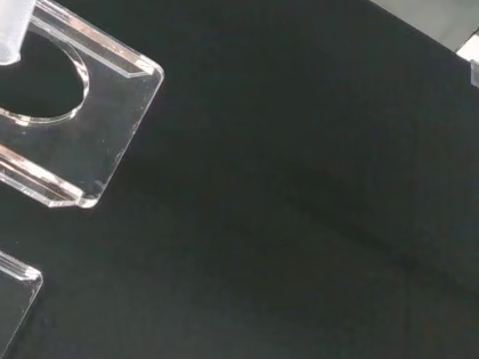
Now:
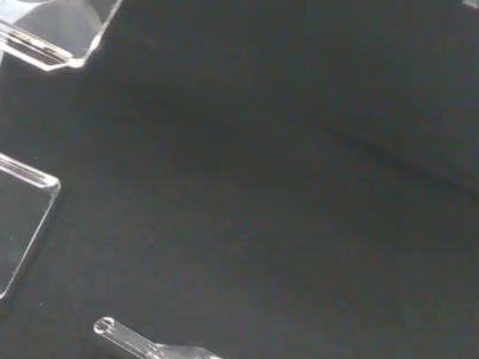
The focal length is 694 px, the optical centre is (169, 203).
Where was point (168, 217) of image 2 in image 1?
[160, 320]
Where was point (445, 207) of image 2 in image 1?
[453, 315]
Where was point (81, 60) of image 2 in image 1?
[93, 200]
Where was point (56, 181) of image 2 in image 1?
[38, 274]
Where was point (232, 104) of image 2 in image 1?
[234, 188]
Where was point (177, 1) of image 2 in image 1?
[180, 69]
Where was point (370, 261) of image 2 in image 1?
out of view
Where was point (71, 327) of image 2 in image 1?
out of view
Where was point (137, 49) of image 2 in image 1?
hidden
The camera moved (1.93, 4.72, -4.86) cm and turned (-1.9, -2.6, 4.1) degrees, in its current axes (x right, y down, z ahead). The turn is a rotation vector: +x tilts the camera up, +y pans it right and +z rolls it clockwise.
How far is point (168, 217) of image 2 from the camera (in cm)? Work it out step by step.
Same point in image 1: (160, 320)
Lens distortion: small
Without the rotation = (160, 320) rotated by (1.9, 2.6, -4.1) degrees = (199, 296)
Disparity in y = 296 - 217 = 79 px
Pixels from centre = 296 - 203 = 93 px
Depth = (focal length * move down - pixels from centre * move ahead) / disparity = (694 * 4.72 - 93 * (-4.86)) / 79 = (3275.68 - (-451.98)) / 79 = 3727.66 / 79 = 47.2 cm
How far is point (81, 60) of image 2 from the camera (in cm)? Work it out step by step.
Same point in image 1: (93, 200)
Lens distortion: small
Without the rotation = (93, 200) rotated by (1.9, 2.6, -4.1) degrees = (124, 181)
Disparity in y = 181 - 60 = 121 px
Pixels from centre = 181 - 203 = -22 px
Depth = (focal length * move down - pixels from centre * move ahead) / disparity = (694 * 4.72 - (-22) * (-4.86)) / 121 = (3275.68 - 106.92) / 121 = 3168.76 / 121 = 26.2 cm
